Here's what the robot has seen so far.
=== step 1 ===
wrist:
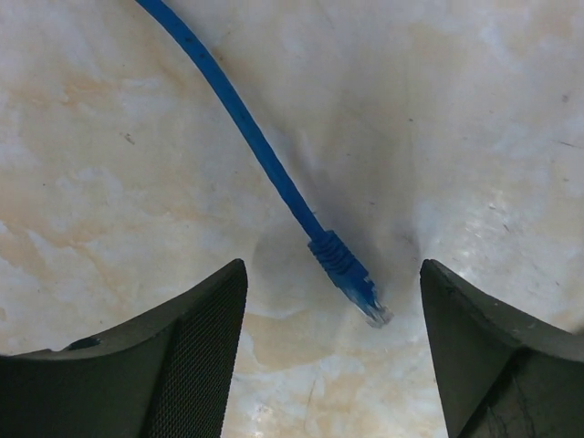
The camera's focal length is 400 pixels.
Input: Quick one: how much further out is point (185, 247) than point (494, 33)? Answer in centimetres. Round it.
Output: about 3cm
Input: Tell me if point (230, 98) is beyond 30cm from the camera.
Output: no
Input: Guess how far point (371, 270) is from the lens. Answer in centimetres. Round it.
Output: about 16cm
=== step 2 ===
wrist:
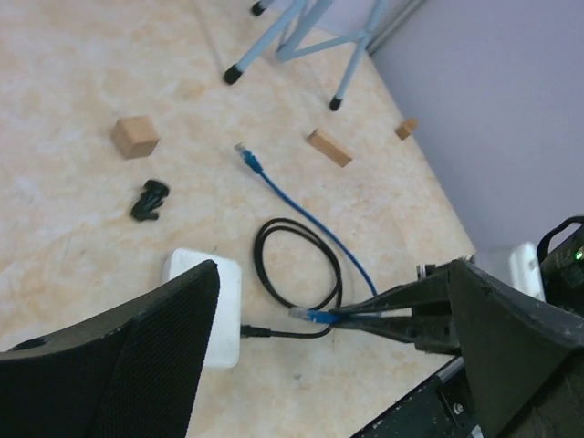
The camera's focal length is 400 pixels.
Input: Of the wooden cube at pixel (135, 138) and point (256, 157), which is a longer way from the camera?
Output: point (256, 157)
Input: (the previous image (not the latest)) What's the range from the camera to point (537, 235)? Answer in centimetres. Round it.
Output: about 14cm
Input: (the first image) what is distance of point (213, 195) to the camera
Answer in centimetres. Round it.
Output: about 16cm
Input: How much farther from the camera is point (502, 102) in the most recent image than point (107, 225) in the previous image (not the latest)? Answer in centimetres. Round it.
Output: 62cm
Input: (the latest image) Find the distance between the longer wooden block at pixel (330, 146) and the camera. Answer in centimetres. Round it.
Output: about 61cm
